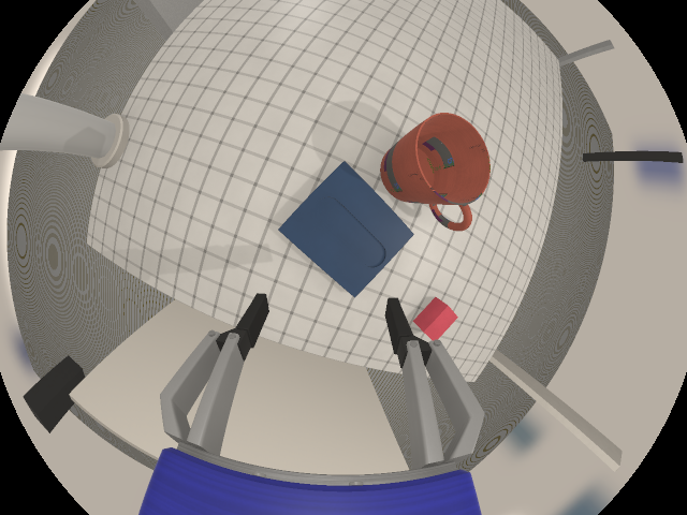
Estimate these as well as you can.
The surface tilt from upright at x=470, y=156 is 1°.
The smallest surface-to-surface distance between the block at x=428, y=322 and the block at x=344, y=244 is 10.8cm.
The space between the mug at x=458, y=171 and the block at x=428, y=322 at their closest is 11.0cm.
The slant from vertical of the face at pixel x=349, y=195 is 90°.
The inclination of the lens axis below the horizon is 75°.
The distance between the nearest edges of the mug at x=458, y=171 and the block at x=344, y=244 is 1.7cm.
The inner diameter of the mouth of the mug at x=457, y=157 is 8.7cm.
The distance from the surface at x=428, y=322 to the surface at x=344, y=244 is 16.6cm.
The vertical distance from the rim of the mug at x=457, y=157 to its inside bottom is 10.5cm.
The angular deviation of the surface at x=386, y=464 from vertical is 0°.
